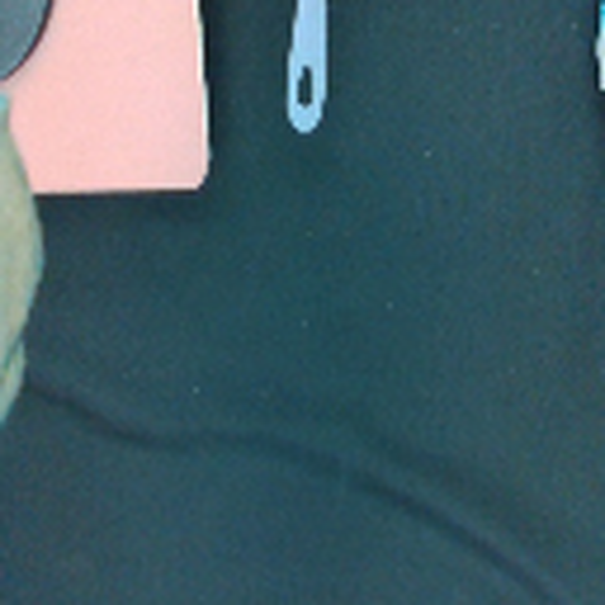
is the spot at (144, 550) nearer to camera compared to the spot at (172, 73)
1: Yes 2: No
2

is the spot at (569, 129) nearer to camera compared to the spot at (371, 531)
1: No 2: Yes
2

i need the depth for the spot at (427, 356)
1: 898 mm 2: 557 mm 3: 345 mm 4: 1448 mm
3

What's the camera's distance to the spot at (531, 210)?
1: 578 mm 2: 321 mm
2

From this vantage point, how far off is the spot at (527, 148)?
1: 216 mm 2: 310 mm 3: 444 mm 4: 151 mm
2

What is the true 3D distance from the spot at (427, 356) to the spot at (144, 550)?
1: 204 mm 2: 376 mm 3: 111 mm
1

